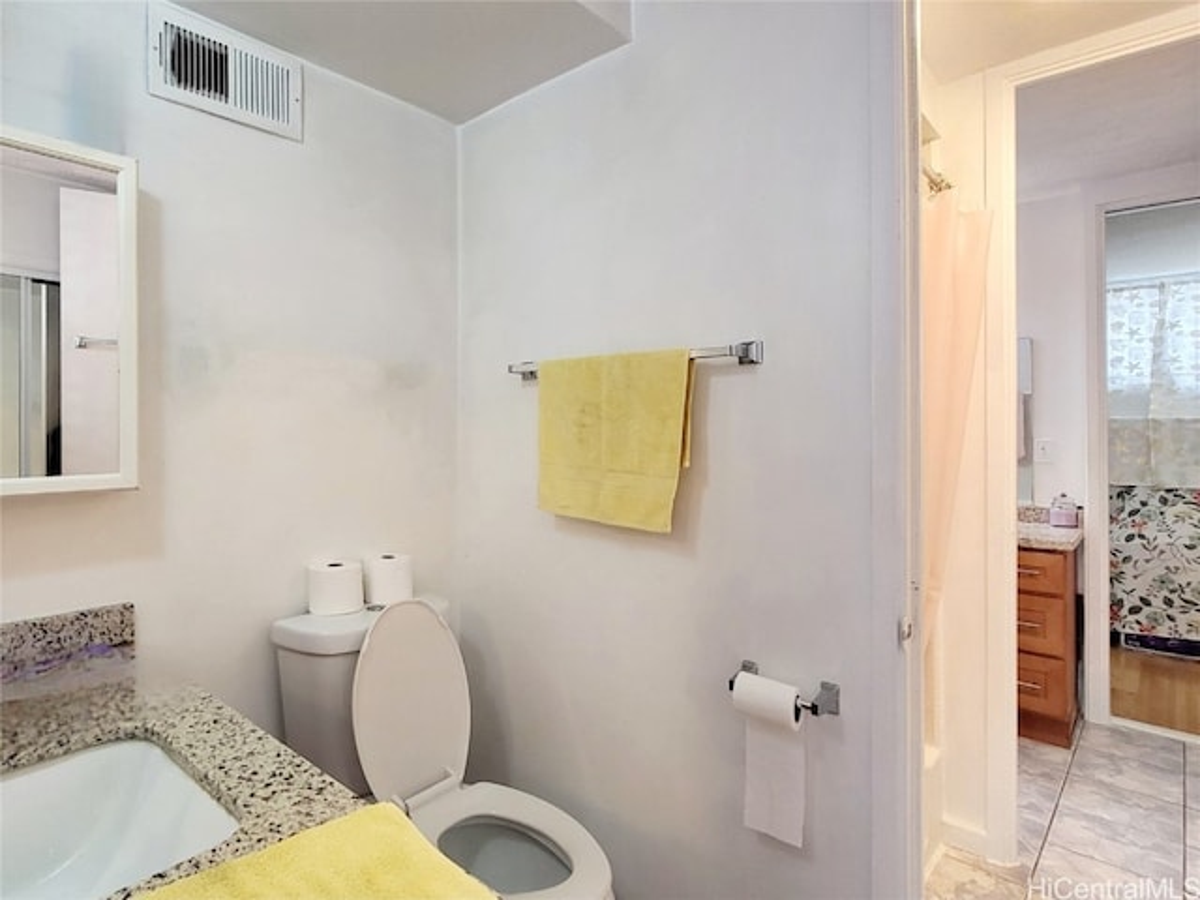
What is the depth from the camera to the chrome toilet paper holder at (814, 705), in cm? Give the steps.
Edges: (729, 678), (840, 707)
Real size across the line of sight ≈ 22.0 cm
Size in the image = √((840 - 729)² + (707 - 678)²) = 115 px
Focal length ≈ 640 px
Distance from the camera = focal length × real size / size in the image = 640 × 22.0 / 115 = 122.4 cm
